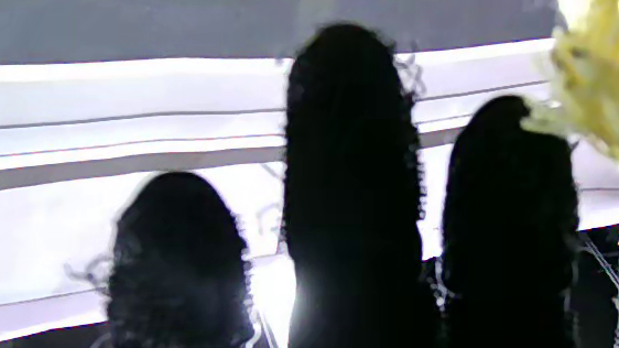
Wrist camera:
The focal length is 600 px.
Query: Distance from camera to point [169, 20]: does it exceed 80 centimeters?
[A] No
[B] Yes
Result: [A]
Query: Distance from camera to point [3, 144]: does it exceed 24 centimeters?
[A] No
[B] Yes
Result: [B]
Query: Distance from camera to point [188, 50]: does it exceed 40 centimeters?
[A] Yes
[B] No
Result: [A]
